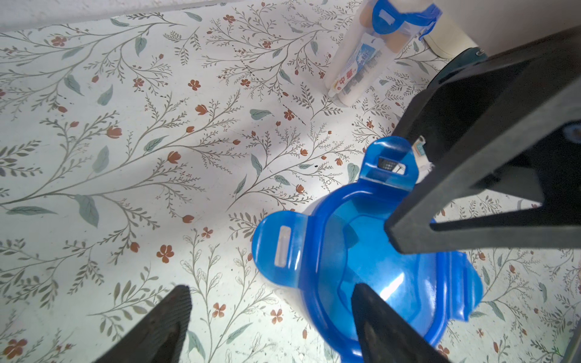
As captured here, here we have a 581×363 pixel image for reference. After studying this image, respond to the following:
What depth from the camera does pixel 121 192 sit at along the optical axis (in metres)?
0.224

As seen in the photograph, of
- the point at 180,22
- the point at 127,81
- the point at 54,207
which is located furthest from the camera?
the point at 180,22

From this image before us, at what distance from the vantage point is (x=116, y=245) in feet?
0.685

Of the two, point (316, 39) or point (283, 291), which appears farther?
point (316, 39)

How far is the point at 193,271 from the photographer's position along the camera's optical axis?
0.709 ft

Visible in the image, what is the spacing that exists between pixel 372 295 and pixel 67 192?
0.292 meters

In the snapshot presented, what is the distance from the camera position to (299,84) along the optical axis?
0.323 metres

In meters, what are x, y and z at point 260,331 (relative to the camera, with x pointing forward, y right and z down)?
(0.213, -0.016, 0.149)

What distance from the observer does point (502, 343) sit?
26.9 cm

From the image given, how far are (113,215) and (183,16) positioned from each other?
11.57 inches

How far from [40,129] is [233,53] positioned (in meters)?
0.252

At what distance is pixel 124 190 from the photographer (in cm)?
22.5

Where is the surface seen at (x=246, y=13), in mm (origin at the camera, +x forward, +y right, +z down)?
(348, -51, -267)

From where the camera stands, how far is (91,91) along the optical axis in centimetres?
25.1

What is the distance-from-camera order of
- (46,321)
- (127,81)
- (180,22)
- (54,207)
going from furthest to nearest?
1. (180,22)
2. (127,81)
3. (54,207)
4. (46,321)

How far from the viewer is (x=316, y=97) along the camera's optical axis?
322mm

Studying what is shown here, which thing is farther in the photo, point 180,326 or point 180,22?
point 180,22

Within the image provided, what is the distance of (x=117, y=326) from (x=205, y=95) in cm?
26.1

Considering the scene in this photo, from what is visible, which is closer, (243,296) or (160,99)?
(243,296)

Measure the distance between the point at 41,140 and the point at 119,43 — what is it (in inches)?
6.06

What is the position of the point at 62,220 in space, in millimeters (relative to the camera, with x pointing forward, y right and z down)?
(206, -216, 39)

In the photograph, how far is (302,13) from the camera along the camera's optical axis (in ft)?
1.240

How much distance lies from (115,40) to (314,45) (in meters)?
0.303
